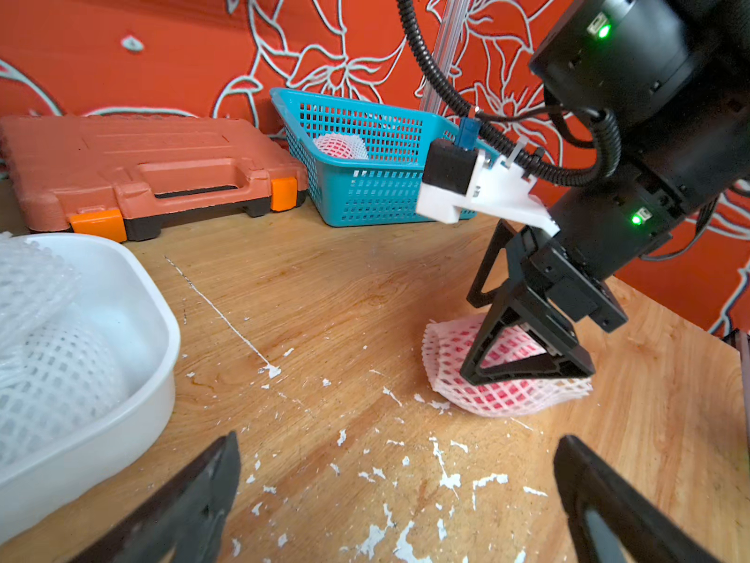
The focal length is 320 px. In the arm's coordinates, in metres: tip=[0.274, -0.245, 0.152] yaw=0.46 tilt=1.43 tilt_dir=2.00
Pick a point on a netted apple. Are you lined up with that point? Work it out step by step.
Netted apple: pixel (495, 400)
Spot straight below the gripper: below the picture
Error right in the picture ≈ 0.099 m
Error up in the picture ≈ 0.097 m
Picture right, in the arm's axes = (cos(yaw), sin(yaw)) = (cos(0.46), sin(0.46)) = (0.896, 0.444)
Picture up, in the arm's axes = (-sin(yaw), cos(yaw)) = (-0.444, 0.896)
Move = error right * picture right + error up * picture up = 0.099 * (0.896, 0.444) + 0.097 * (-0.444, 0.896) = (0.046, 0.131) m
Target = tip + move = (0.274, -0.245) + (0.046, 0.131) = (0.320, -0.114) m
Length of the move = sqrt(0.046^2 + 0.131^2) = 0.139 m
Lined up (within 0.02 m)? 0.139 >= 0.02, so no
